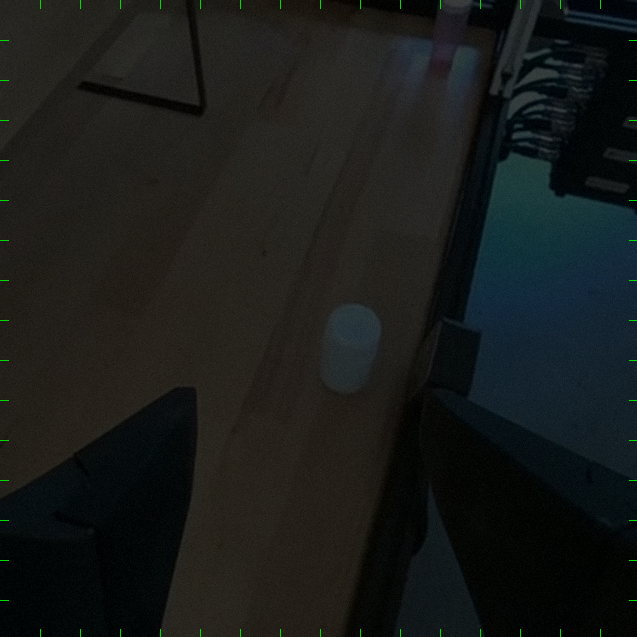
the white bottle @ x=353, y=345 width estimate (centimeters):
3.4
